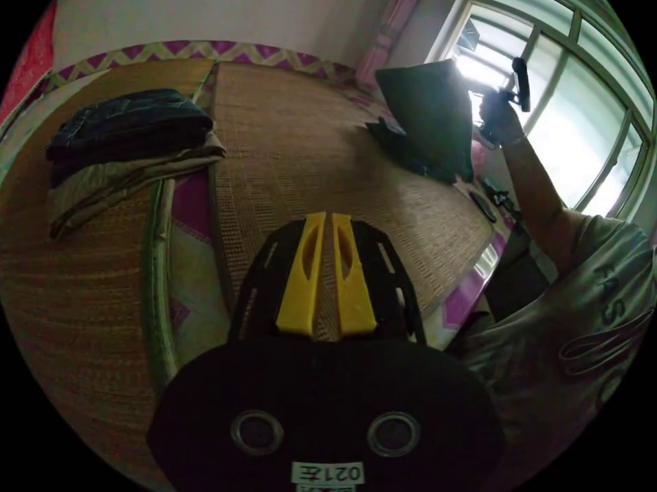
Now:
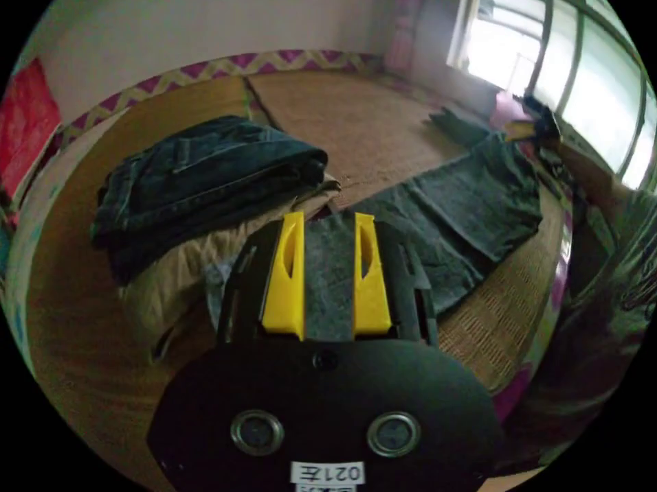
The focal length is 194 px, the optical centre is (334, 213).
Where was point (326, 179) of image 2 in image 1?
[212, 144]
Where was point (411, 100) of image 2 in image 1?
[361, 111]
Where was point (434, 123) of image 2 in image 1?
[368, 131]
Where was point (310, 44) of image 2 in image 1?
[289, 45]
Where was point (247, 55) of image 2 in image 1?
[227, 43]
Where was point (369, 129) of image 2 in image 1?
[292, 121]
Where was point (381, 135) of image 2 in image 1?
[300, 128]
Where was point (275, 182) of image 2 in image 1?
[166, 136]
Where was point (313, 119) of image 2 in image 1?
[246, 105]
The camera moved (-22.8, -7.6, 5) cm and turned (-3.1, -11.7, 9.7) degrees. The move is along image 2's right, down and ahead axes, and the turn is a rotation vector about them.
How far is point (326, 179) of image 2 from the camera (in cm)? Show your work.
Same point in image 1: (212, 144)
Lens distortion: too large to triangulate
Estimated depth ≈ 41.6 cm
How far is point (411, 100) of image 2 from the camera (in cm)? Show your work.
Same point in image 1: (361, 111)
Lens distortion: too large to triangulate
Estimated depth ≈ 118.7 cm
